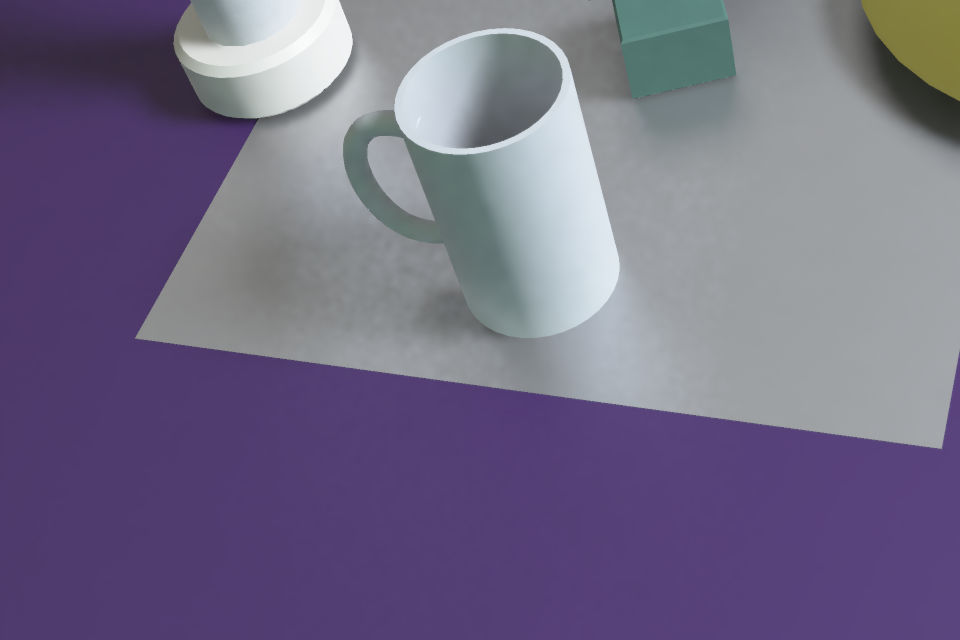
Question: Can you estimate how far pixel (x=371, y=117) is from the block at (x=673, y=43)? Roughly is fine.
Answer: approx. 16 centimeters

Question: Give the depth of the mug at (x=506, y=192) relative to the camera. Roughly is fine.
Answer: approx. 55 centimeters

Question: farther from camera: the block at (x=673, y=43) or pixel (x=503, y=207)?
Answer: the block at (x=673, y=43)

Question: Need depth of pixel (x=830, y=619) from the camera. Roughly is fine.
Answer: approx. 51 centimeters

Question: If you stretched a string from the mug at (x=506, y=192) straight to pixel (x=390, y=120), how long would it be? Roughly is fine.
Answer: approx. 6 centimeters

